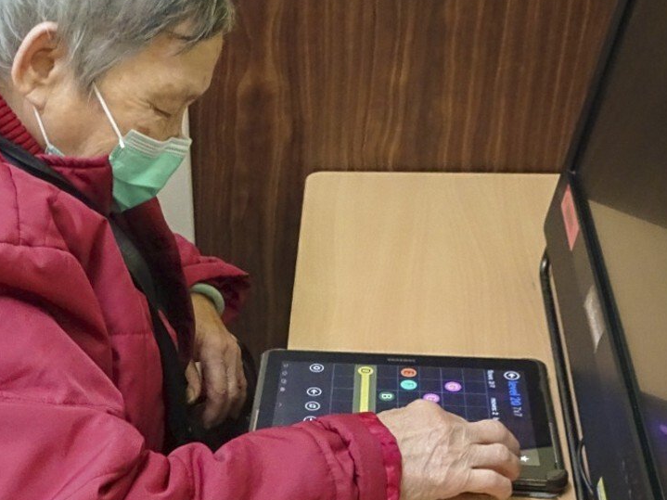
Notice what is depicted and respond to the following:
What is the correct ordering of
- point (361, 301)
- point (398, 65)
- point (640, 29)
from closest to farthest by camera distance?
point (640, 29), point (361, 301), point (398, 65)

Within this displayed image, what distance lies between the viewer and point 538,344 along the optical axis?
3.72 ft

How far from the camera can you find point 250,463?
78cm

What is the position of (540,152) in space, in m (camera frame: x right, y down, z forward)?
(0.30, -0.14, 1.53)

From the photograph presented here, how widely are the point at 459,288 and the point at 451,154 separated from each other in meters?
0.36

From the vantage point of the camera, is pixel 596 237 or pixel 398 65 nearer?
pixel 596 237

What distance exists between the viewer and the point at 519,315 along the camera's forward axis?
118 cm

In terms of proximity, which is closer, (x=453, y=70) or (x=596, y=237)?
(x=596, y=237)

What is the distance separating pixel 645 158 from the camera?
908 millimetres

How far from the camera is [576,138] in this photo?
3.79 feet

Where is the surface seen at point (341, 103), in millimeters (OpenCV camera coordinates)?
(11, -216, 1496)

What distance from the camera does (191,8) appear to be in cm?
92

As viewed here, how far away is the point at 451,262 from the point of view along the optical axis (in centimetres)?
129

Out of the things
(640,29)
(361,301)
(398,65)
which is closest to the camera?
(640,29)

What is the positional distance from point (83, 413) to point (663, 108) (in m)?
0.55

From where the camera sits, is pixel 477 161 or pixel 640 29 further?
pixel 477 161

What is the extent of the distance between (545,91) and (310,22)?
1.15 ft

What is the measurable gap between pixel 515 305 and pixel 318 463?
0.49m

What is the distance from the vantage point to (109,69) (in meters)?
0.91

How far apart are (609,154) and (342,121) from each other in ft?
1.83

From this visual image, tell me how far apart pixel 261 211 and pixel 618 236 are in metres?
0.77

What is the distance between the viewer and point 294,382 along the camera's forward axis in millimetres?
1000

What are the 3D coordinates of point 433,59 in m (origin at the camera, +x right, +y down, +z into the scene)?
(0.14, -0.27, 1.46)
